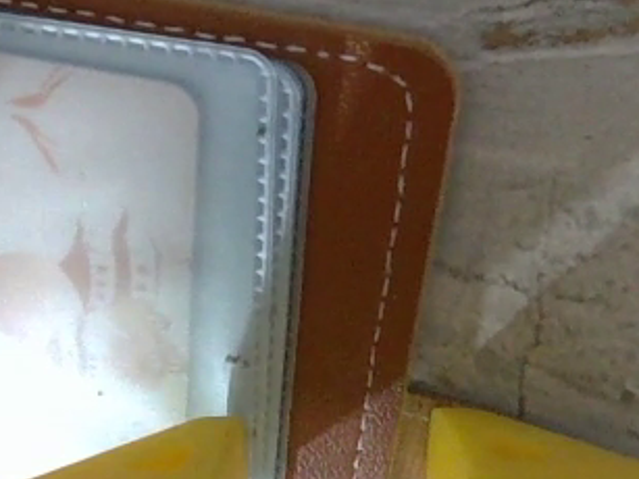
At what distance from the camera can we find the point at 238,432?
0.091 metres

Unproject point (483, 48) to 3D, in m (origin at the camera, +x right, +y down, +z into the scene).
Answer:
(0.015, -0.017, 0.072)

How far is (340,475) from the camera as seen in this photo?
99mm

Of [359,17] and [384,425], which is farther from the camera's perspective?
[384,425]

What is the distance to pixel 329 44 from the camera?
7.3 centimetres

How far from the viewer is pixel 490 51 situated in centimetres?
7.2

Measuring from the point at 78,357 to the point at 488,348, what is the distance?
45 millimetres

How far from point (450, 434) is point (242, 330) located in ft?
0.079

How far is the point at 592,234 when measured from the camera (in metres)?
0.079

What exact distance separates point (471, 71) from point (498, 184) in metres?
0.012

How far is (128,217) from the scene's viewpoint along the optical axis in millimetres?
83

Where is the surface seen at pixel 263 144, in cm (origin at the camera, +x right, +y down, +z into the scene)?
(-0.5, -0.9, 7.6)

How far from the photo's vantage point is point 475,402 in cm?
9.4

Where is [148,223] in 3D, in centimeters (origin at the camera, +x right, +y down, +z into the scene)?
(-1.7, -0.2, 8.3)

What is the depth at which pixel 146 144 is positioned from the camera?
3.08 inches

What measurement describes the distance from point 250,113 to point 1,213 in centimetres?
3.0

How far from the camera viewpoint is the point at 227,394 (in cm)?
9.3
